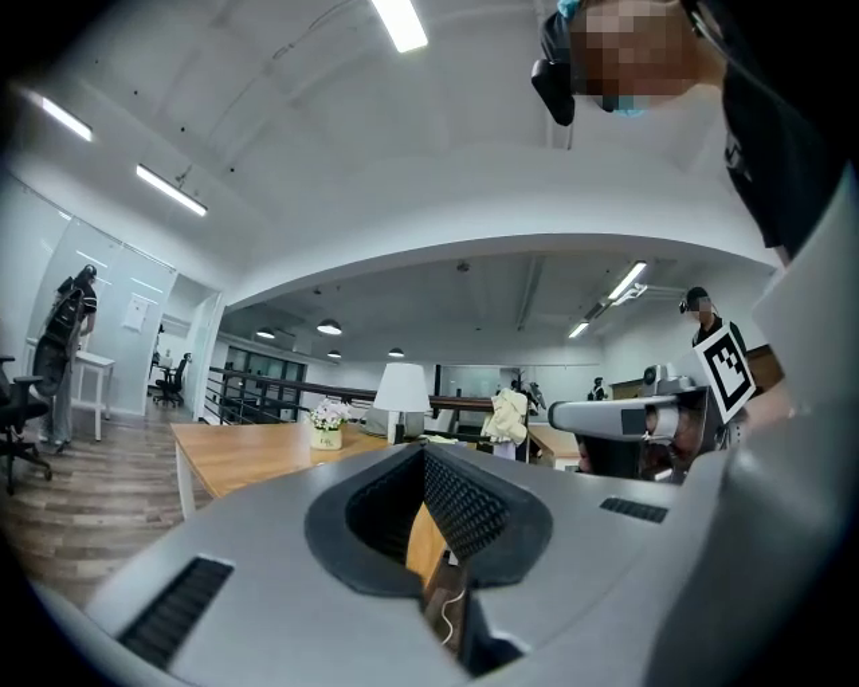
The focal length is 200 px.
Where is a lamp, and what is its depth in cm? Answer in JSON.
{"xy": [400, 392], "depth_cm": 67.1}
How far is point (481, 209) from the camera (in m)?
1.488
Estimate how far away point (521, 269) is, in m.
3.287
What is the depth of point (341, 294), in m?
4.442
